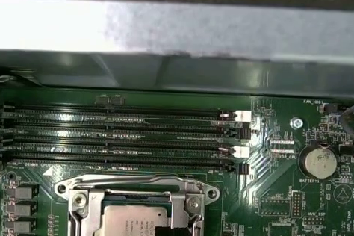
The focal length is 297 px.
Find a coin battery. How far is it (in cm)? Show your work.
Position in the image: (318, 162)
Edge pixels: (299, 161), (337, 161)
Span in the image = 337 - 299 = 38 px
Physical span ≈ 2.3 cm
Depth = focal length · physical span / span in the image = 297 · 2.3 / 38 = 18.0 cm
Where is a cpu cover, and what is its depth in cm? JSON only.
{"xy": [84, 231], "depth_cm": 17.8}
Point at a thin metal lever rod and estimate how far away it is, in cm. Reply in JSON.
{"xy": [137, 180], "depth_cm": 18.2}
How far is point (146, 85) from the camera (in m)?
0.17
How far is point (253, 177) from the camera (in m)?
0.19
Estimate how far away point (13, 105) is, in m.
0.18
